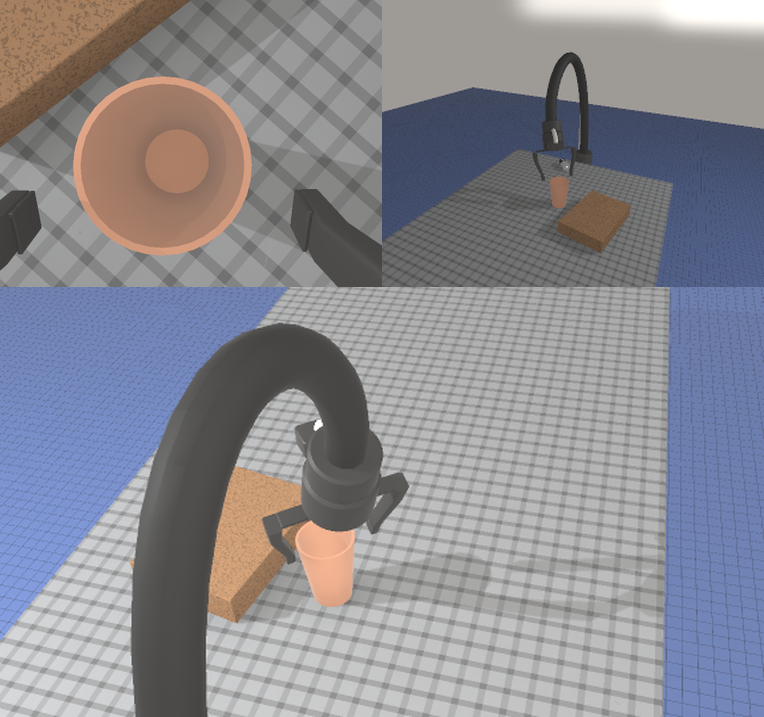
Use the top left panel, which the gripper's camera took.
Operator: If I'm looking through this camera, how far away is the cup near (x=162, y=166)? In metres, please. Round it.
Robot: about 0.23 m
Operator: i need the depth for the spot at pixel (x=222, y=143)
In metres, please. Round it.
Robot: about 0.17 m
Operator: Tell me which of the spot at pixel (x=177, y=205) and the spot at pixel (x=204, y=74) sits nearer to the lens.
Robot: the spot at pixel (x=177, y=205)
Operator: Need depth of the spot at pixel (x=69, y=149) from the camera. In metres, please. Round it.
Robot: about 0.23 m
